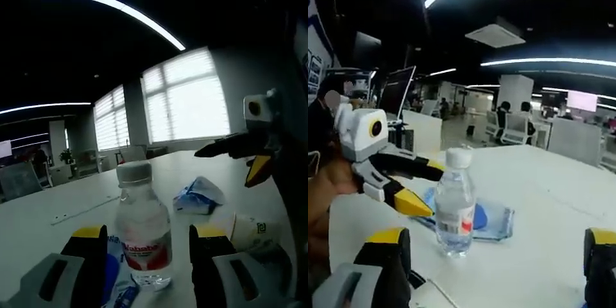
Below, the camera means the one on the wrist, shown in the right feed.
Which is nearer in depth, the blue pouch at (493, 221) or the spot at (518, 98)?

the blue pouch at (493, 221)

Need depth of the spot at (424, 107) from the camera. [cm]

295.9 centimeters

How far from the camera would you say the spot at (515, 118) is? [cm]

287.1 centimeters

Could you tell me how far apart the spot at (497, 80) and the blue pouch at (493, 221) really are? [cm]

529.1 centimeters

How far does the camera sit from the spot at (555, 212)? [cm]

39.8 centimeters

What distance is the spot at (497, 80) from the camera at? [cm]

493.8 centimeters

